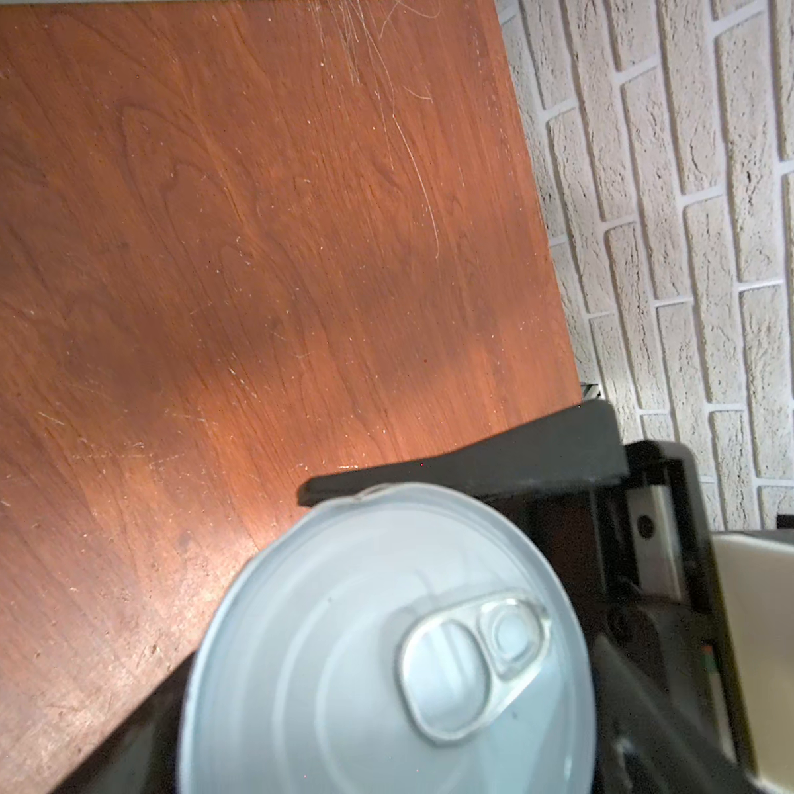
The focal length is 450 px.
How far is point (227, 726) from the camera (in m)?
0.070
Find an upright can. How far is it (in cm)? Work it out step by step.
Pixel: (384, 654)
Endpoints: (204, 638), (581, 638)
Size in pixels = 581 - 204 = 377 px
True size: about 7.0 cm
Depth = focal length * true size / size in pixels = 450 * 7.0 / 377 = 8.4 cm
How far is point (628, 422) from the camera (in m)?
0.724
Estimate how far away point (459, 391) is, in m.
0.442
